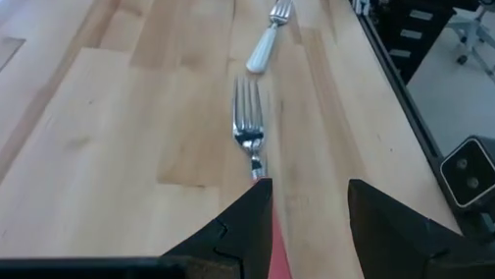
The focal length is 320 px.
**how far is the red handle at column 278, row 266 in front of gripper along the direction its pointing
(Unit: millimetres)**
55 mm

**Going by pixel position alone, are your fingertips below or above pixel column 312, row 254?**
above

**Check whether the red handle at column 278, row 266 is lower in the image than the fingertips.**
yes

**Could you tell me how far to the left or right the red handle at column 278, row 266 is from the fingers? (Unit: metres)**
0.013 m left

